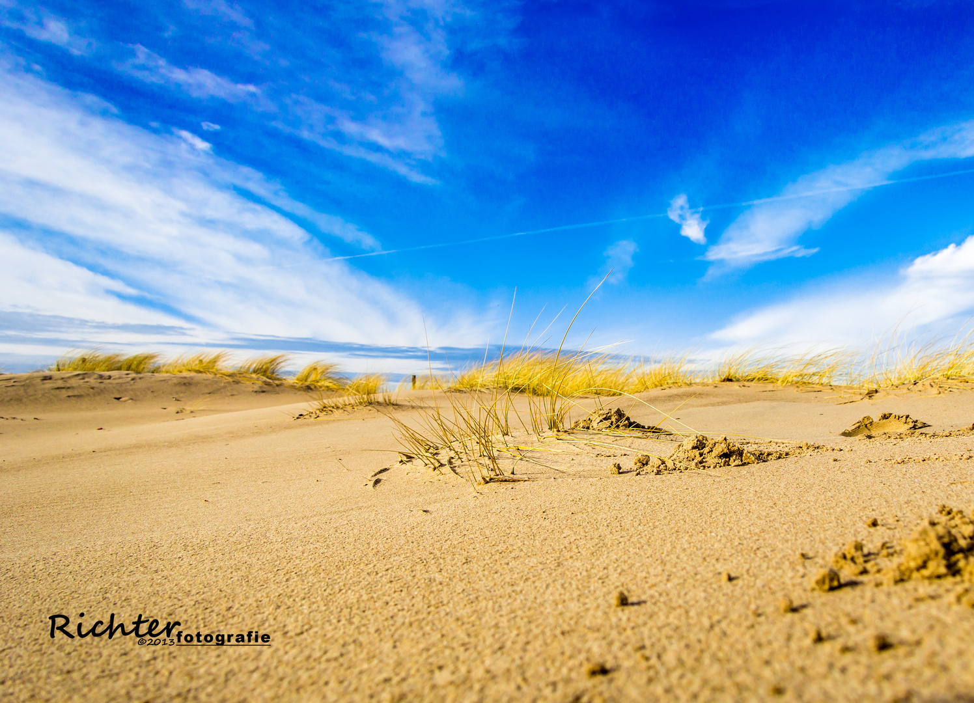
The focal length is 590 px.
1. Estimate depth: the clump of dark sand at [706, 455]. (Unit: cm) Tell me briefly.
About 169.1 cm.
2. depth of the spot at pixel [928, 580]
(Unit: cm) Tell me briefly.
Roughly 109.0 cm from the viewpoint.
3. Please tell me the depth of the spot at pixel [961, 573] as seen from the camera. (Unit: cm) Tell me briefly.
Roughly 108.8 cm from the viewpoint.
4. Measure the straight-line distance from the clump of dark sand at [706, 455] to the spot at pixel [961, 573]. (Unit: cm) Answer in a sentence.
My estimate is 66.1 cm.
